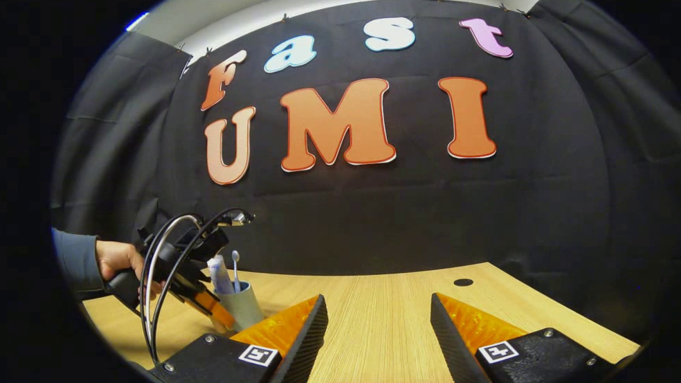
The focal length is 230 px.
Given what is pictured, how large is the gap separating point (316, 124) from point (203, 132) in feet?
2.04

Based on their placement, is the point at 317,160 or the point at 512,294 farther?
the point at 317,160

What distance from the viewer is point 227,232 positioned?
31.86 inches

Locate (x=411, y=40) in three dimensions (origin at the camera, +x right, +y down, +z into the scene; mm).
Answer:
(233, -651, 619)

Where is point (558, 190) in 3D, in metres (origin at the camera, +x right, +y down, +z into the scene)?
(0.717, -0.015, 0.472)

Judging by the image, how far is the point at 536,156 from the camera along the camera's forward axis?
50.4 centimetres

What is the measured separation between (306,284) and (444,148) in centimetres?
64.7

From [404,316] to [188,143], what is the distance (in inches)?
47.64

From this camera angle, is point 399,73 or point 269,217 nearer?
point 399,73

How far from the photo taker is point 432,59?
0.60 metres

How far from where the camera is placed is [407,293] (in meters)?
0.50

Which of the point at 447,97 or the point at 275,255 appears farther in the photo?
the point at 275,255

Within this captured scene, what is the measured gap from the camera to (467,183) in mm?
584

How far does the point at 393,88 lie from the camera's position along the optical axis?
24.95 inches

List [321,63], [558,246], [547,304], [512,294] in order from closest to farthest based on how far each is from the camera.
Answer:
[547,304]
[512,294]
[558,246]
[321,63]

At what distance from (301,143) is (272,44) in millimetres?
664

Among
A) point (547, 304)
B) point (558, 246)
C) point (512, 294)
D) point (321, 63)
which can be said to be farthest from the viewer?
point (321, 63)

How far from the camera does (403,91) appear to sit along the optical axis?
625mm

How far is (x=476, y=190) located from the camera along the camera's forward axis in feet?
1.89

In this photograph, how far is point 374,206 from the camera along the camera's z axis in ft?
2.17

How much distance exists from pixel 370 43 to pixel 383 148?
0.50 m

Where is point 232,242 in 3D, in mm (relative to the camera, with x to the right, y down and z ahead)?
(-447, 222, 805)

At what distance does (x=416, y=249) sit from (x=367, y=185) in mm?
271
